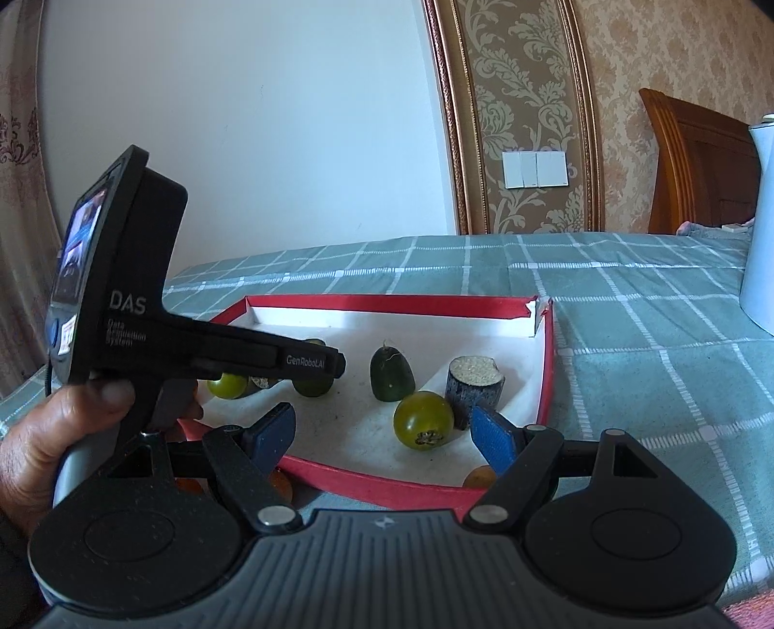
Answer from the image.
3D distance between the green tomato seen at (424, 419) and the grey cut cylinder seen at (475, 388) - 1.4 inches
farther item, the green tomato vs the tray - the tray
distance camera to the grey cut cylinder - 7.8 inches
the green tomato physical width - 1.4 inches
